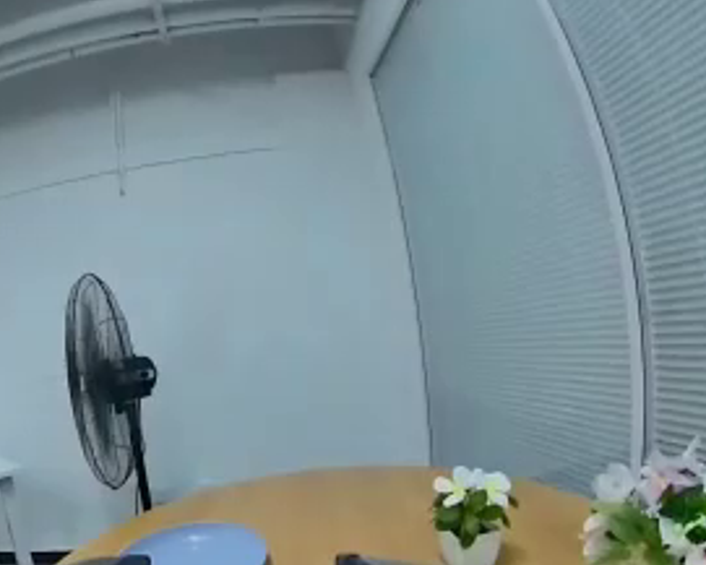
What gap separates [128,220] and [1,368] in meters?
1.079

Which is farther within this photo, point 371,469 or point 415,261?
point 415,261

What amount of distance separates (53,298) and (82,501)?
111.7cm

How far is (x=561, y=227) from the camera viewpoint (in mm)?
1066

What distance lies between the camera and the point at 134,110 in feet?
6.498

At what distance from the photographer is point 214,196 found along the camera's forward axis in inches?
78.04

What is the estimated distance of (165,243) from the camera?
1.867 metres

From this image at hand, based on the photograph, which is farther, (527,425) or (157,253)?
(157,253)

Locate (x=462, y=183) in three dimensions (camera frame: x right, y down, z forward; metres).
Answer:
(0.398, -0.358, 1.494)

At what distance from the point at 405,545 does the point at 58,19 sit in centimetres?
243.1

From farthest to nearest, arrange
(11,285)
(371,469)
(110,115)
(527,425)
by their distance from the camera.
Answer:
(110,115) → (11,285) → (527,425) → (371,469)

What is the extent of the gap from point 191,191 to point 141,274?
51.3 cm

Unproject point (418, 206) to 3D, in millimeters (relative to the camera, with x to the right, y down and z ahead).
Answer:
(291, -335, 1839)

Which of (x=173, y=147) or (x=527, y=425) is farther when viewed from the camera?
(x=173, y=147)

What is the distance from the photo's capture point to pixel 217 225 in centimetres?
195.1

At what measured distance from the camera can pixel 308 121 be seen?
220.5cm

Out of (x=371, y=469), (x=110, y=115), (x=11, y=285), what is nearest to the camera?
(x=371, y=469)

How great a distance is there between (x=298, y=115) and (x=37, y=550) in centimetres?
286.9

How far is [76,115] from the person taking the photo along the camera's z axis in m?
1.890

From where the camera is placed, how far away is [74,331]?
44.15 inches

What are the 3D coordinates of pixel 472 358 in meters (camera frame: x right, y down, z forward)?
(0.452, 0.268, 1.492)

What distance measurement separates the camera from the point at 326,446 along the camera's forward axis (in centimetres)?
185.0

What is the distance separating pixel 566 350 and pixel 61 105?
2.679 meters
